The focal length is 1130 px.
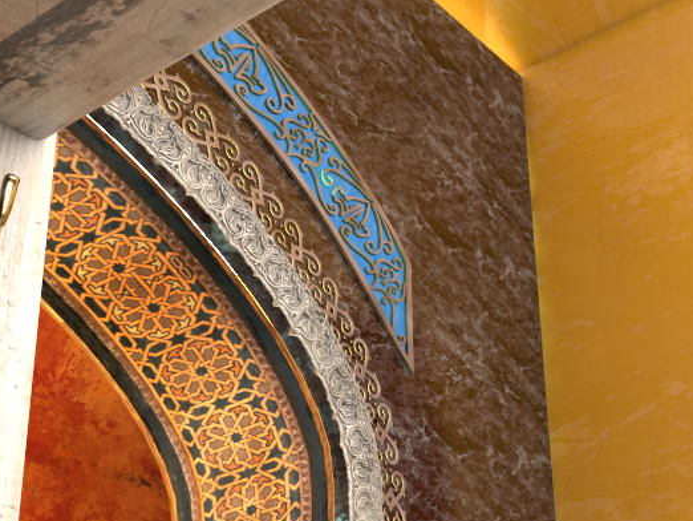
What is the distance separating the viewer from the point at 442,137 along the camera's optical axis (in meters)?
7.48

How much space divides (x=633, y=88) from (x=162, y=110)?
11.9 ft

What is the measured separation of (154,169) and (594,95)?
379 cm

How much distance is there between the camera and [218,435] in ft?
20.0

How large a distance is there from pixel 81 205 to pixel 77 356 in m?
3.14

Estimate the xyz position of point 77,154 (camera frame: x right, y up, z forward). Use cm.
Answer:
(-116, 44, 544)

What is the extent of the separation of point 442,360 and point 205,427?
141cm

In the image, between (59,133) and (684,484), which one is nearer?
(59,133)

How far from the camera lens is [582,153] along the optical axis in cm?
799

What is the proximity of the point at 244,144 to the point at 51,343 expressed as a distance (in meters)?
3.10

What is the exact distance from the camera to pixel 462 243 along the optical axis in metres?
7.24

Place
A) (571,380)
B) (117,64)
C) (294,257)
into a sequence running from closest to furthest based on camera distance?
(117,64)
(294,257)
(571,380)

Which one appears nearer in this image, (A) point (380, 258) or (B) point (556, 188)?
(A) point (380, 258)

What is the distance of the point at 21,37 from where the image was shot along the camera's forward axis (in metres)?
1.89

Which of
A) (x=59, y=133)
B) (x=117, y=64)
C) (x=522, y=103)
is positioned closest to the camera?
(x=117, y=64)

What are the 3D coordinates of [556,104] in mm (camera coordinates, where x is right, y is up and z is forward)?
(1501, 1144, 8328)

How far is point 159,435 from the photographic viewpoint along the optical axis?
630cm

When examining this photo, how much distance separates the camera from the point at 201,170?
552 centimetres

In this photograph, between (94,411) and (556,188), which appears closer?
(556,188)

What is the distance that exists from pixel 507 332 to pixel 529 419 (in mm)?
583

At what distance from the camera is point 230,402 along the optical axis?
5984mm

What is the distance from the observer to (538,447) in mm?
7147

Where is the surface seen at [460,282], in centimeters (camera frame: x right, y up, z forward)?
(69, -13, 707)
